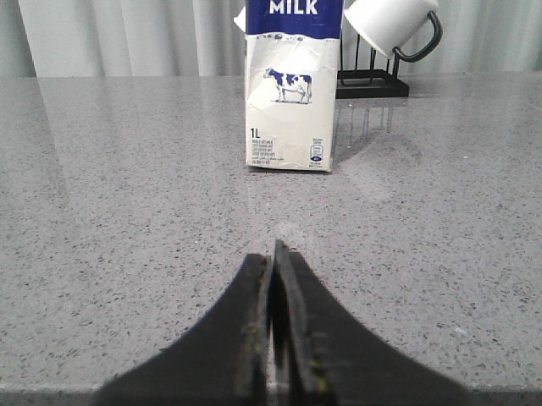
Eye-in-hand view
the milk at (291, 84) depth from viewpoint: 33 cm
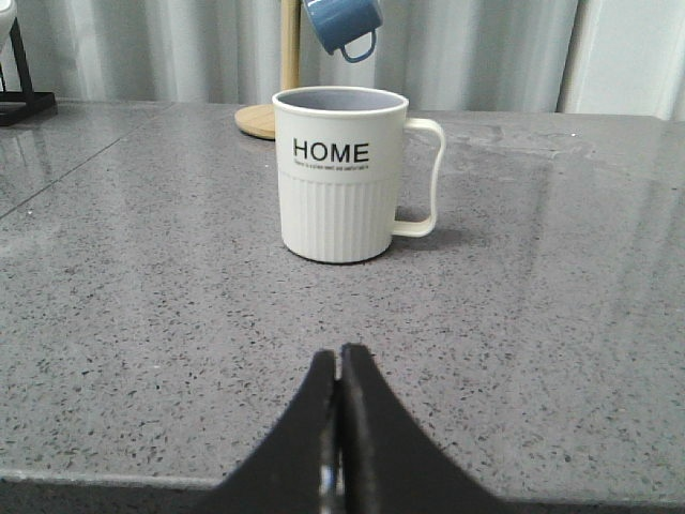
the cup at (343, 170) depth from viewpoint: 31 cm
